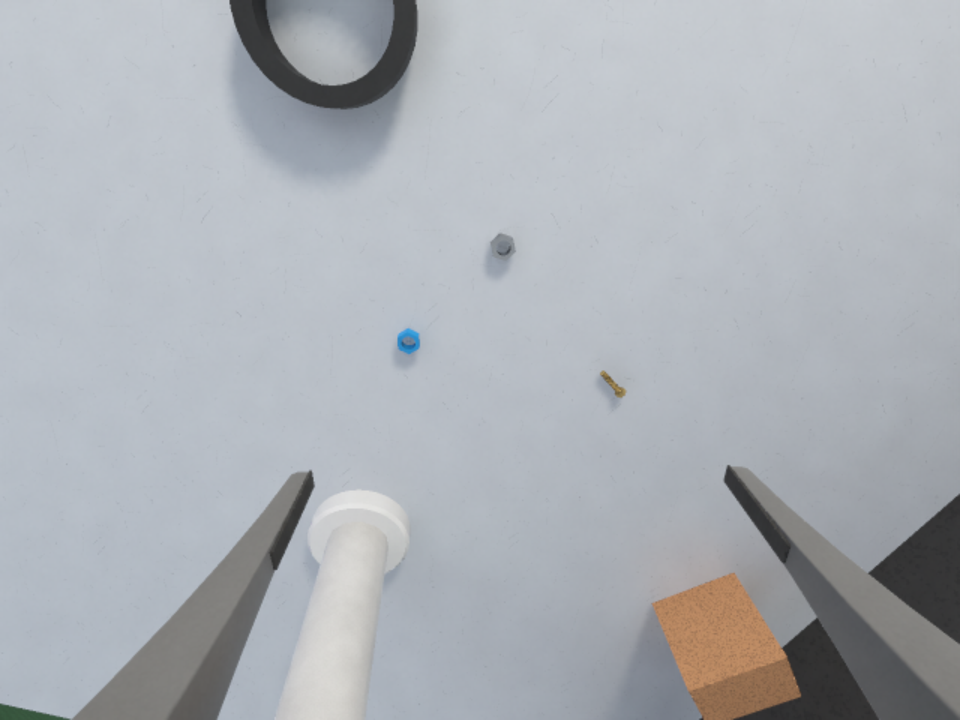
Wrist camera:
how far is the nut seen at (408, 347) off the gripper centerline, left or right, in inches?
2.4in left.
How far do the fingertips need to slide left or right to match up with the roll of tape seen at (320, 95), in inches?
3.9in left.
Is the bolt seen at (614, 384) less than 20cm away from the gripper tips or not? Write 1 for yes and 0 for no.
0
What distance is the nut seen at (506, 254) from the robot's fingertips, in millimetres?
257mm.
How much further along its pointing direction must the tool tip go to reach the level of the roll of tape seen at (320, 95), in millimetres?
233mm.
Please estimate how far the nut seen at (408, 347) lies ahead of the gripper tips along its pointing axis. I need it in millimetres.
258mm.
